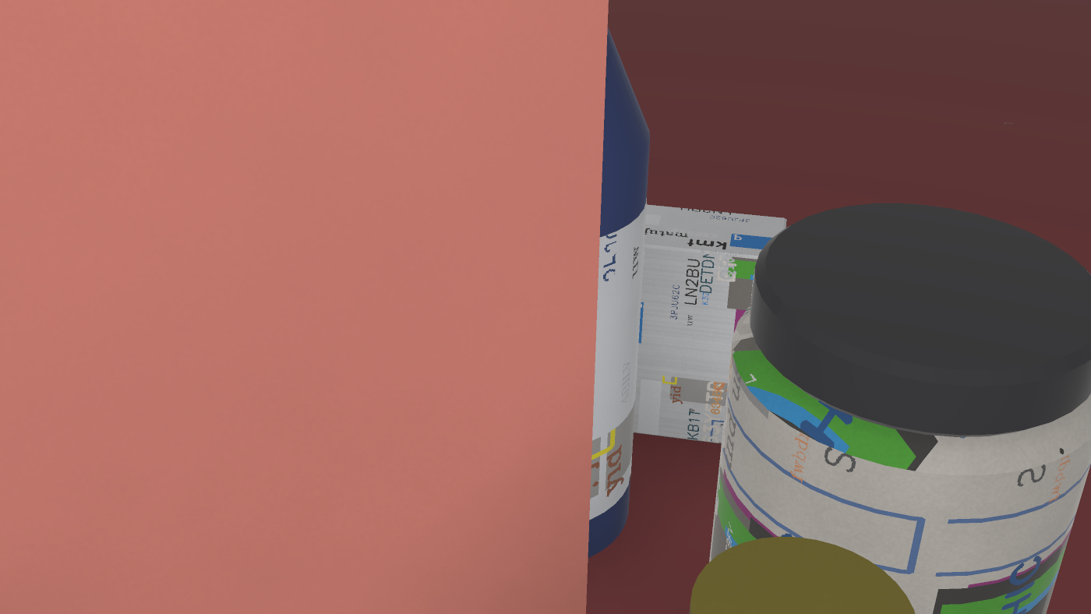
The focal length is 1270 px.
<question>From the point at 645,289, how far is the point at 277,576, in centimeters? Return JSON.</question>
<answer>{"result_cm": 22.0}</answer>
<question>whether the point at 418,364 is farther from the viewer than the point at 1075,252
Return JSON.</question>
<answer>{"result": false}</answer>
<question>i need the depth for the point at 368,261
In centimeters, please. Return JSON.</question>
<answer>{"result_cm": 17.5}</answer>
<question>Is the point at 277,576 located more distant from the camera compared to the point at 100,10? Return JSON.</question>
<answer>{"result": true}</answer>
<question>Now determine: the point at 33,199 or the point at 645,289, which is farther from the camera? Return JSON.</question>
<answer>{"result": "point at 645,289"}</answer>
